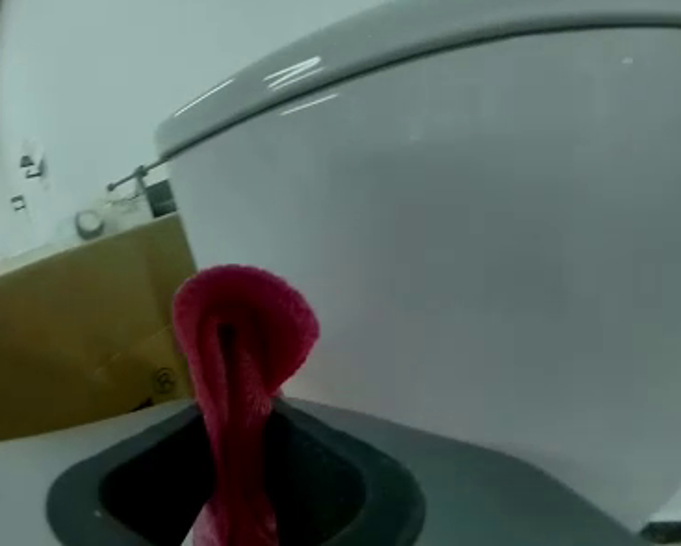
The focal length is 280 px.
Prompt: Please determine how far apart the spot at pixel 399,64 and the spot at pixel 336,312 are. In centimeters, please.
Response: 11.6cm.

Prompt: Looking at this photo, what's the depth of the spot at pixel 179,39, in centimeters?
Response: 32.0cm.

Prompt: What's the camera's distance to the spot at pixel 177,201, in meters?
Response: 0.170m.

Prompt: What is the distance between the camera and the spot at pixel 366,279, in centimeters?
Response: 13.5cm.

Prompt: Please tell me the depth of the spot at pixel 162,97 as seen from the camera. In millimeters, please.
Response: 381mm.

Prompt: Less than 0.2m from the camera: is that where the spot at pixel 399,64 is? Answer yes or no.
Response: Yes.

